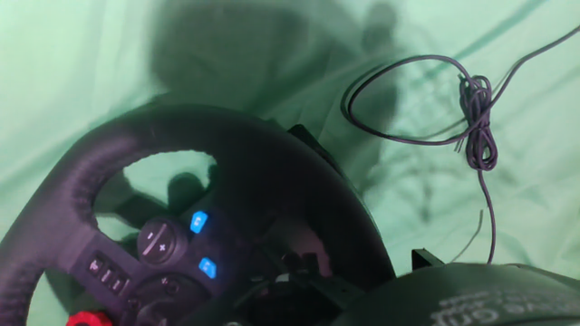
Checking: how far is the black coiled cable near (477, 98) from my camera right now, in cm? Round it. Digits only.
39
